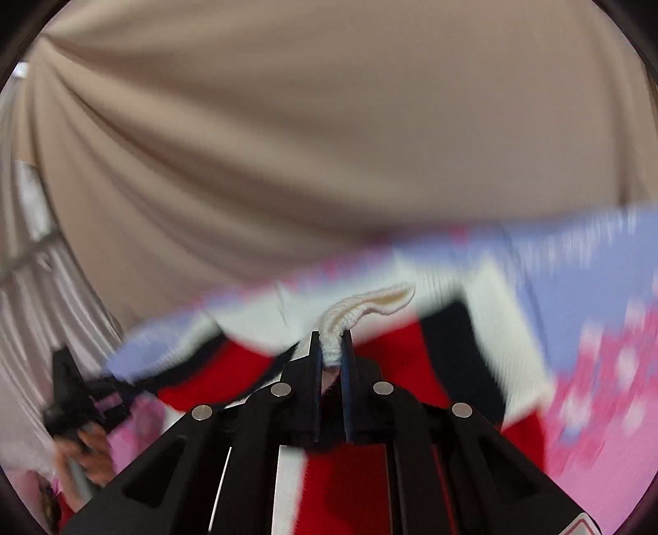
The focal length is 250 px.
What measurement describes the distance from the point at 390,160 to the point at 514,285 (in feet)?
0.70

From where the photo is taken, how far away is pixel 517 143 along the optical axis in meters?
0.22

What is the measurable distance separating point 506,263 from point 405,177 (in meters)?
0.18

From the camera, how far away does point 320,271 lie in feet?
1.44

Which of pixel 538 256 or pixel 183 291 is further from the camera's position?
pixel 183 291

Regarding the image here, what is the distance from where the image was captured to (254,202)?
1.222 ft

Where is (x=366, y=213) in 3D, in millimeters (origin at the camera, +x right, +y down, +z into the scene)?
(52, -88, 351)

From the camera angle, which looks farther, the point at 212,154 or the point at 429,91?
the point at 212,154

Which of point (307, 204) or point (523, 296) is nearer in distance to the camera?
point (523, 296)

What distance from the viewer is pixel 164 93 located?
8.75 inches

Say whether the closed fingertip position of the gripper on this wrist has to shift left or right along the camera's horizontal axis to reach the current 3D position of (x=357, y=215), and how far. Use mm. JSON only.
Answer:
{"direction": "right", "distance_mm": 38}

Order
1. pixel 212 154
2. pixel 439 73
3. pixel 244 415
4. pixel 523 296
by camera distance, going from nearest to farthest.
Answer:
pixel 244 415
pixel 439 73
pixel 523 296
pixel 212 154

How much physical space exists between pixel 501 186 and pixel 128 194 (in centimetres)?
63.6

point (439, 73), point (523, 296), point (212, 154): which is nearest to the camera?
point (439, 73)

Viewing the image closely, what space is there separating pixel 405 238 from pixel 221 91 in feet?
1.14

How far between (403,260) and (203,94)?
0.36 meters

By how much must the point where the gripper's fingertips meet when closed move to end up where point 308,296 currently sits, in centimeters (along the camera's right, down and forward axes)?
(-3.3, -0.7, 24.6)

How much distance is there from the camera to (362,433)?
6.4 centimetres

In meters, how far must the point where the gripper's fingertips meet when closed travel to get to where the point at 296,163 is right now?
0.24

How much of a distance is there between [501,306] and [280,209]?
330 millimetres

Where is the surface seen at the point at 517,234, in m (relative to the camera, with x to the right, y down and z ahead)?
(0.283, -0.062, 0.302)

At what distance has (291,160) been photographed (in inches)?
11.22

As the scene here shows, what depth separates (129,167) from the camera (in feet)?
1.04

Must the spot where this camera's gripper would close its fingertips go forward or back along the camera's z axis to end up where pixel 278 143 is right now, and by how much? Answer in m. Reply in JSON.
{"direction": "forward", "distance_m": 0.142}

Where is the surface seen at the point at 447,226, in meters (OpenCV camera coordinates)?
(0.177, -0.074, 0.351)

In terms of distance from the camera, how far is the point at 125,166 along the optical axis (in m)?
0.32

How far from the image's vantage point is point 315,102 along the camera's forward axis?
23.1 cm
